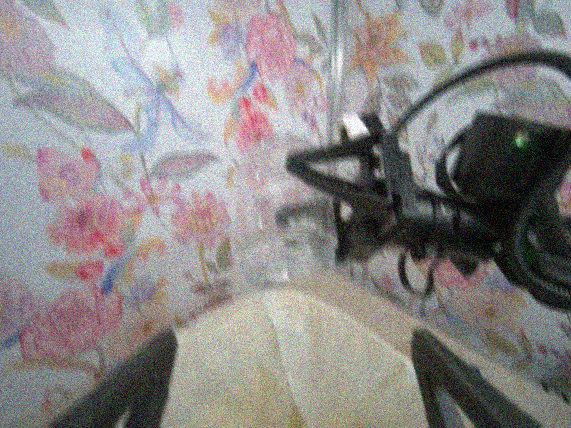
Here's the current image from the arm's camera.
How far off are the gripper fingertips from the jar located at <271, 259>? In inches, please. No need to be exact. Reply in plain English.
Straight-line range from the fingertips to the jar located at <271, 259>: 4 inches.

